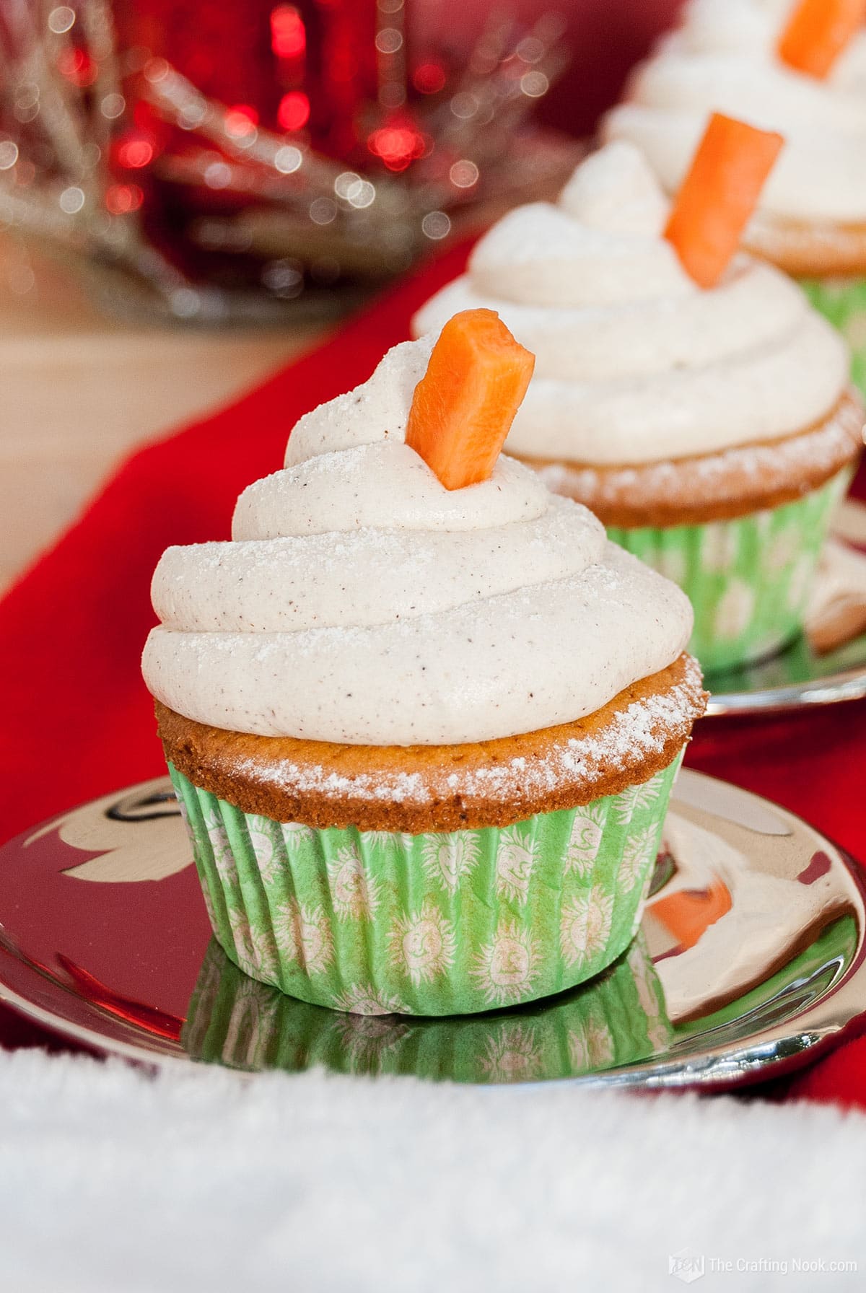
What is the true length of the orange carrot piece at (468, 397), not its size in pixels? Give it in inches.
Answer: 0.9in
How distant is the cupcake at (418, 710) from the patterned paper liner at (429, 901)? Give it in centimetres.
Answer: 2.9cm
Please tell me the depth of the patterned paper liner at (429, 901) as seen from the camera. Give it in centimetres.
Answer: 28.5cm
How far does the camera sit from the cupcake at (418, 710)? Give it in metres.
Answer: 0.270m
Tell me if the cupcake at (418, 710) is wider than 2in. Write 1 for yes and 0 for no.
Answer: 1
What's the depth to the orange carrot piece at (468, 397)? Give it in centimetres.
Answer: 27.3cm
